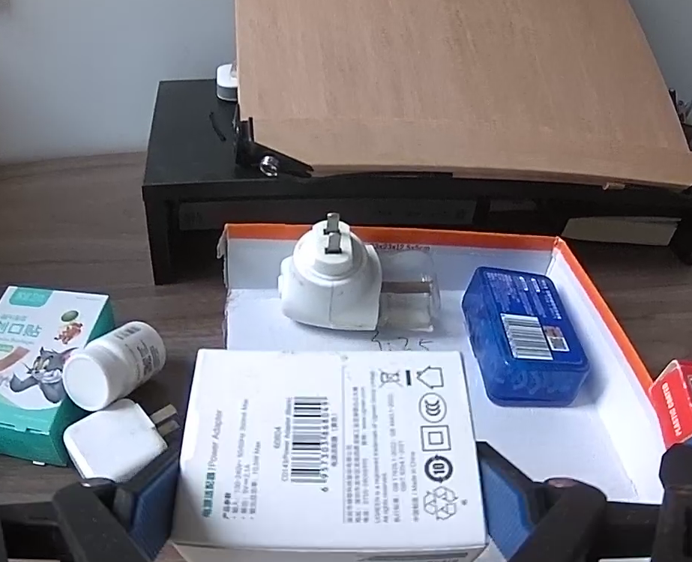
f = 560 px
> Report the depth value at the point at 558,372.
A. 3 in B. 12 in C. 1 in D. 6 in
B. 12 in
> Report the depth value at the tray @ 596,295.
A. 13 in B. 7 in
A. 13 in
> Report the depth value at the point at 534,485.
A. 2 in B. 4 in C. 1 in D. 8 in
B. 4 in
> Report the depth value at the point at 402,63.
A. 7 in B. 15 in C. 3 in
B. 15 in
